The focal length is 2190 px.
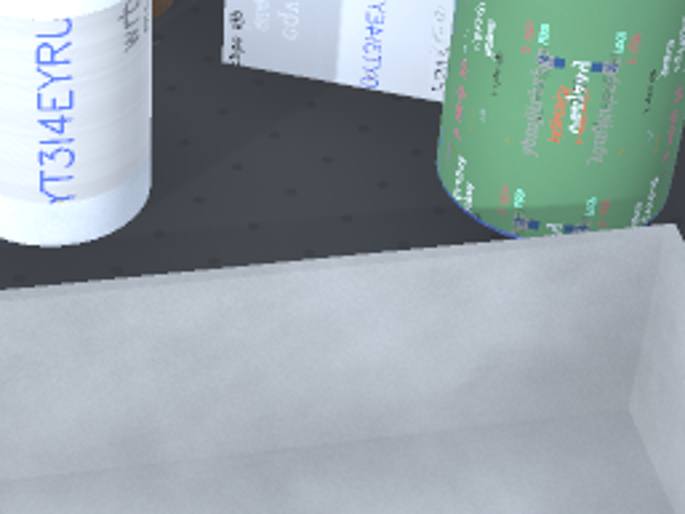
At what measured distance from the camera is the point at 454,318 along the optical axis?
518mm

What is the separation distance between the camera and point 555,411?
54.7cm

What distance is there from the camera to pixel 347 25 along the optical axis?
639 mm

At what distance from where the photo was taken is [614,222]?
596 mm
